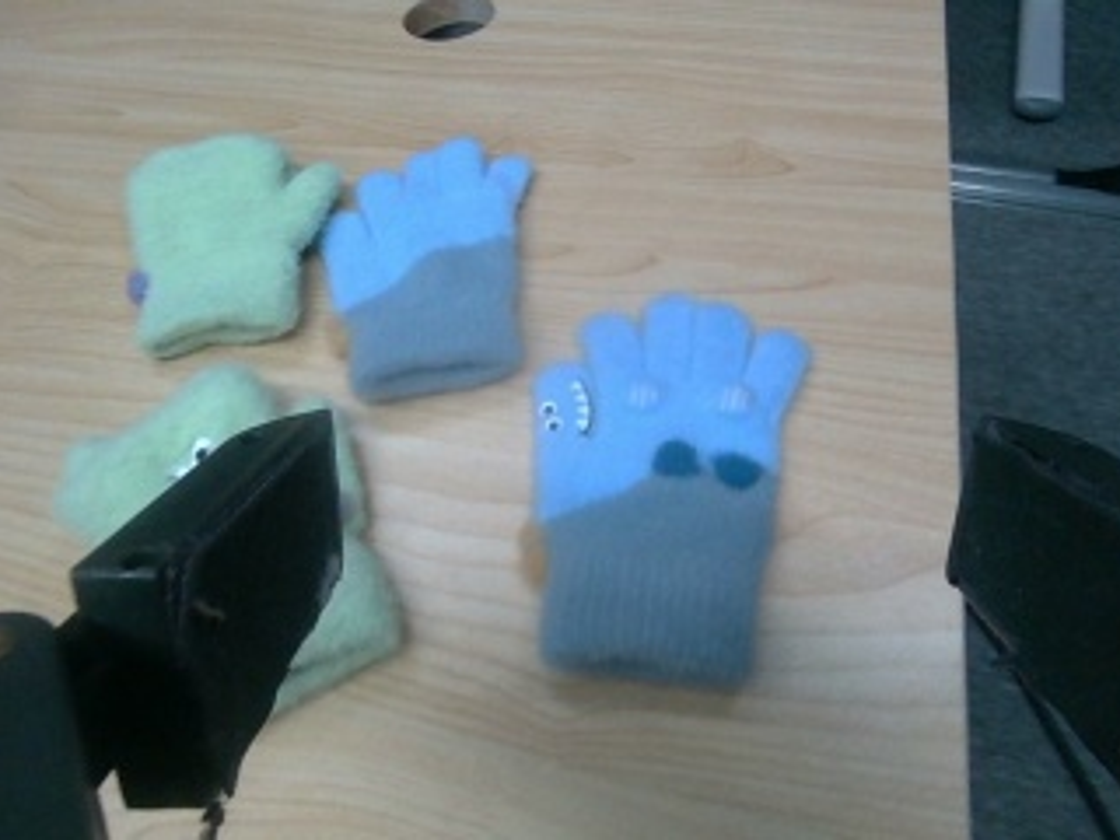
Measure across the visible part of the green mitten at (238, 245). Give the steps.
Actual size ≈ 6.9 cm
Endpoints: (134, 245), (306, 245)
Size in pixels = 306 - 134 = 172 px
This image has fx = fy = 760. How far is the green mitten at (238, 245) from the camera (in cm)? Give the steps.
Distance = focal length · actual size / size in pixels = 760 · 6.9 / 172 = 30.5 cm
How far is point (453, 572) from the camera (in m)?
0.224
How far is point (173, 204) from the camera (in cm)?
30.0
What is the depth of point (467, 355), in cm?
24.9
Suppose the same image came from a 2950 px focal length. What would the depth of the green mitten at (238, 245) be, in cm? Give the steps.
Distance = focal length · actual size / size in pixels = 2950 · 6.9 / 172 = 118.3 cm
